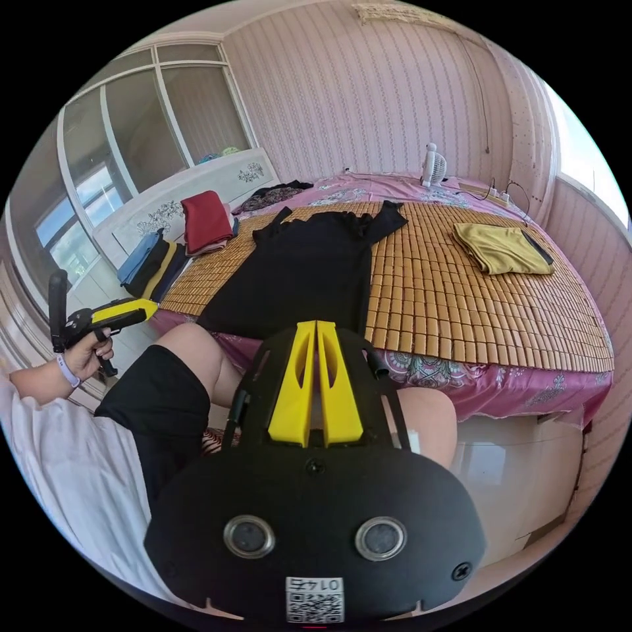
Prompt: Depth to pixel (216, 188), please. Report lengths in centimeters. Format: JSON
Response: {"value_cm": 148.2}

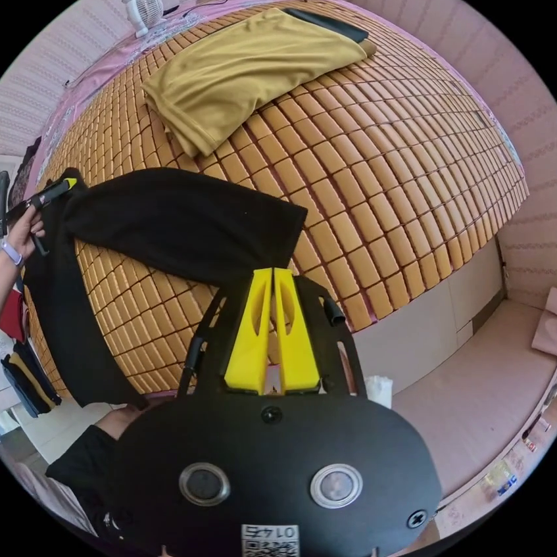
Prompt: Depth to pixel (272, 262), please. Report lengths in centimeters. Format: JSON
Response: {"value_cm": 23.2}

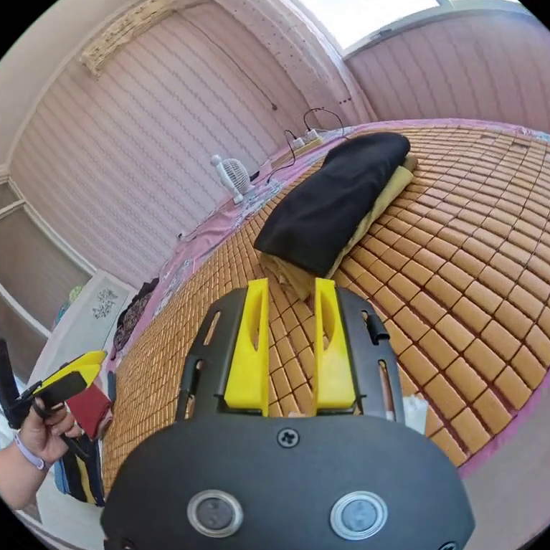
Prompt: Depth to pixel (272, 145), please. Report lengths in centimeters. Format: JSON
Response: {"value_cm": 193.7}

